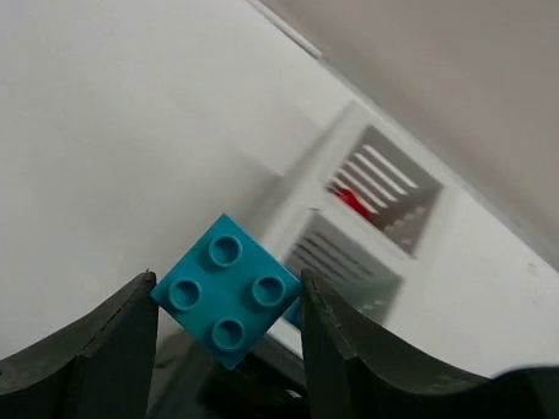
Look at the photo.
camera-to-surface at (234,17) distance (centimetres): 52.7
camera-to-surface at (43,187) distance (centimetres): 36.6
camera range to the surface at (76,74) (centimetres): 41.7
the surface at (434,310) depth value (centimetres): 48.9
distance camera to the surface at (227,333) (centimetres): 13.1
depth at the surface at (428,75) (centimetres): 54.6
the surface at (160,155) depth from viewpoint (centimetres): 42.2
